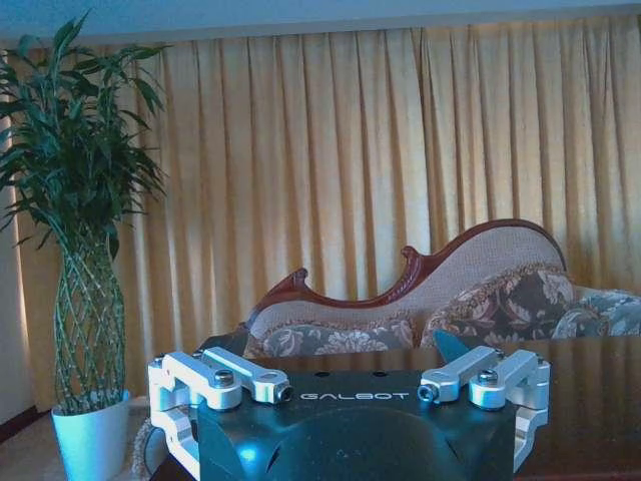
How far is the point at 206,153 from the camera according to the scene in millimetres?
2530

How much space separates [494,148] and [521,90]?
0.423 metres

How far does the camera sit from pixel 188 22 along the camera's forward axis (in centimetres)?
222.5

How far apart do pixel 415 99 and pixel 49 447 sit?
2.957 meters

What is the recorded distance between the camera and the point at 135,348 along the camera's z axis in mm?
2519

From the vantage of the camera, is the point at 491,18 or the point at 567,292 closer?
the point at 567,292

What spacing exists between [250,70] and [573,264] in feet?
8.089

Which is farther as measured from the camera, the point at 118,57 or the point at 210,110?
the point at 210,110

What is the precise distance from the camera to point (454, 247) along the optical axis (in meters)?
2.050

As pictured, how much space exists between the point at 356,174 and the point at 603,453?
2216 mm

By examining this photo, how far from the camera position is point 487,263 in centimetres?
196.6

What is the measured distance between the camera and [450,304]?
1.839 metres

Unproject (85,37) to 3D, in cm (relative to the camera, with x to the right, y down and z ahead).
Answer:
(-139.4, -122.2, 229.6)

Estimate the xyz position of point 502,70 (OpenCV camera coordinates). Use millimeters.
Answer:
(1186, -1155, 2587)

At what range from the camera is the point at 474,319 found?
1751 millimetres

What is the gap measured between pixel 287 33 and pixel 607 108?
2168 mm

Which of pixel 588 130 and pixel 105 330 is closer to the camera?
pixel 105 330

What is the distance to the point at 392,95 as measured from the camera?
2549 mm

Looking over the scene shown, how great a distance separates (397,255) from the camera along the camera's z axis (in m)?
2.549

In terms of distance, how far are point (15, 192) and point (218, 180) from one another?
1220 millimetres

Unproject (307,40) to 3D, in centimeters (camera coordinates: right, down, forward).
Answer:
(-9.5, -132.2, 253.3)
